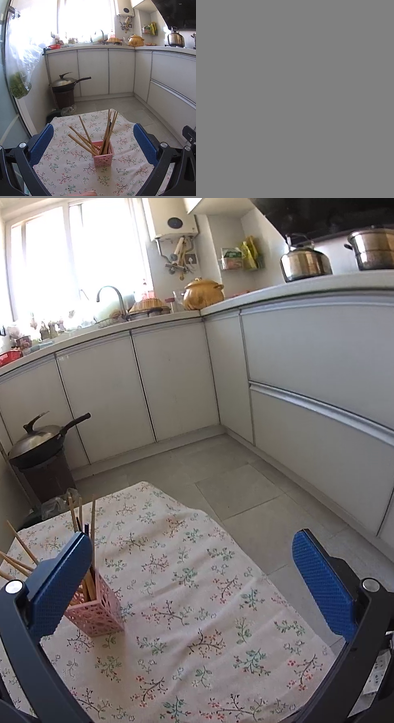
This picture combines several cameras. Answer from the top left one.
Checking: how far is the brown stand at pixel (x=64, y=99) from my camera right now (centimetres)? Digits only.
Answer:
107
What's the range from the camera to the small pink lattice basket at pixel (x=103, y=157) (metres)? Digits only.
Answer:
0.30
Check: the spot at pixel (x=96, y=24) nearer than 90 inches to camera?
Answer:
Yes.
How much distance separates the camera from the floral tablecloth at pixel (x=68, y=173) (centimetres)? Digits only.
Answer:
30
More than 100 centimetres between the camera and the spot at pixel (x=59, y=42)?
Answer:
Yes.
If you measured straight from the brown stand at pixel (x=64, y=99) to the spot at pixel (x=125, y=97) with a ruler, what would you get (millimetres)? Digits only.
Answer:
923
